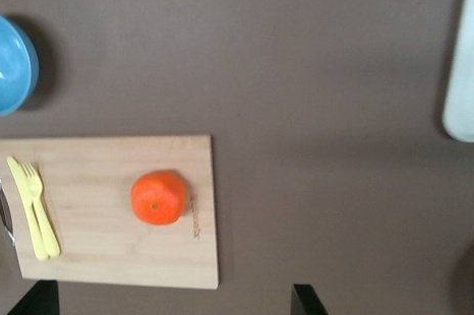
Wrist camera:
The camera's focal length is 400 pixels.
> Swinging the camera left or right: which one points it more away from the orange near (158, 195)?
(A) right
(B) left
(A) right
> If air were blown at the wooden cutting board near (90, 175) from the photo's middle outward, which way would the wooden cutting board near (90, 175) be pushed, left or right?
(A) right
(B) left
(B) left
